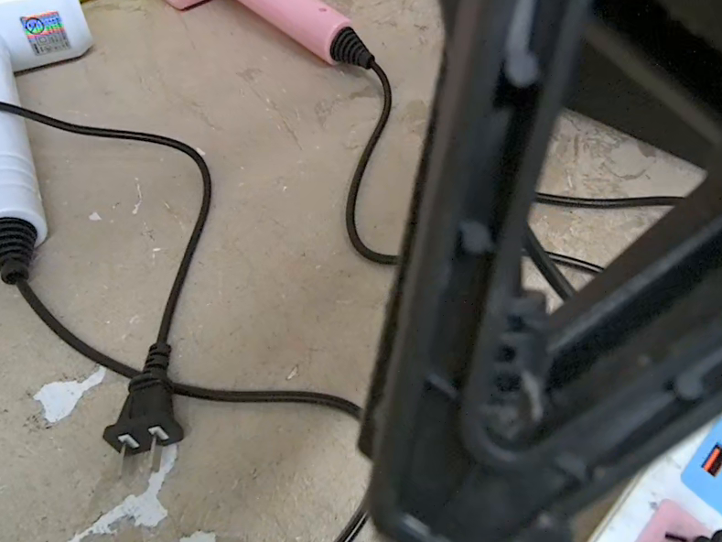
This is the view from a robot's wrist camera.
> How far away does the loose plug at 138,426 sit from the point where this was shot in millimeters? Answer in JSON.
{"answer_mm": 265}
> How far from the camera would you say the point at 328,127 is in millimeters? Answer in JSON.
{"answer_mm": 412}
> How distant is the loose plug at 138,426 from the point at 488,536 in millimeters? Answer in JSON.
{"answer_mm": 229}
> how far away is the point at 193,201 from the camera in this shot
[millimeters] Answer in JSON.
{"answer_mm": 375}
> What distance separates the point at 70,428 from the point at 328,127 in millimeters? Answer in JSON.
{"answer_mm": 223}
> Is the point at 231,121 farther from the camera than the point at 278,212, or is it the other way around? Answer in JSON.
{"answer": "point at 231,121"}
